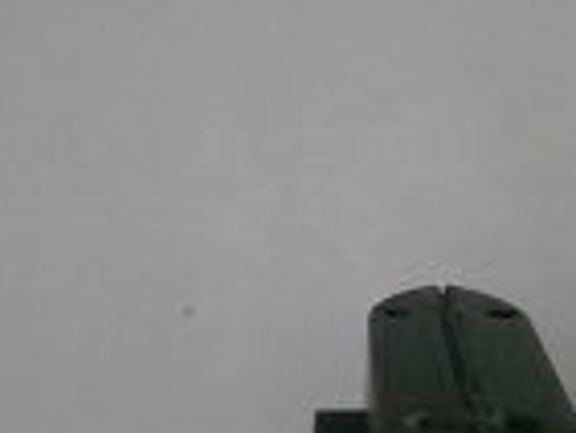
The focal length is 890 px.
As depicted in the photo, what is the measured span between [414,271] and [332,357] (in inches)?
0.75

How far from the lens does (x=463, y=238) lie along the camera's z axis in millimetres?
142

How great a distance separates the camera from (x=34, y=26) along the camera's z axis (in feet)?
0.575

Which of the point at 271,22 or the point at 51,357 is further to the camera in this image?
the point at 271,22

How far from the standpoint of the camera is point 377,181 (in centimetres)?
14.9

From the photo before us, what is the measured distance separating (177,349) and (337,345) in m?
0.025

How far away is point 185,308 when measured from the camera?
5.64 inches

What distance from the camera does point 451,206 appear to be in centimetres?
14.4

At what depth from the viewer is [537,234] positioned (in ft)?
0.459

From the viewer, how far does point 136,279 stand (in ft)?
0.482

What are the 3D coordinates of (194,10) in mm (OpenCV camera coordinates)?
(-17, -38, 171)

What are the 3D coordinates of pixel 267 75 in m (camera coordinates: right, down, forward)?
(-0.003, -0.025, 0.162)

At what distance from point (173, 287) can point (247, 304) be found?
1.3cm

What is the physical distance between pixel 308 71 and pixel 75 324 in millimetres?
60

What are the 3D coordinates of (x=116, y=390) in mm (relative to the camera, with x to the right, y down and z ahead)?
(-26, 27, 139)

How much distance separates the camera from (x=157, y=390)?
13.7 cm

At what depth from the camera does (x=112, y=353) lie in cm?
14.2

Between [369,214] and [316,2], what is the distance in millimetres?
45
